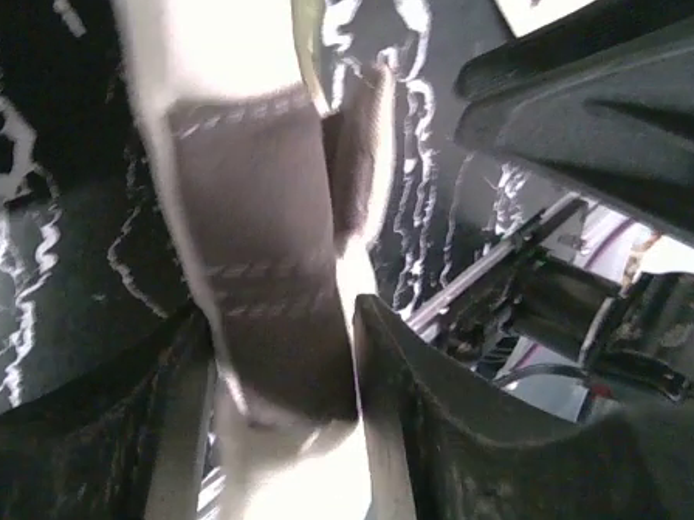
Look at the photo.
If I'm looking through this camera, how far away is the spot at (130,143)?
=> Close to 16.6 cm.
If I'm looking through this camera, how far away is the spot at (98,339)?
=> Close to 18.6 cm.
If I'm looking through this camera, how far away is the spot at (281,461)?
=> Close to 15.0 cm.
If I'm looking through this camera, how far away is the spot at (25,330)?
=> Close to 16.4 cm.
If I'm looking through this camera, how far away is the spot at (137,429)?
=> Close to 7.4 cm.
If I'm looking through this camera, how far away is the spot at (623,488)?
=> Close to 3.6 cm.
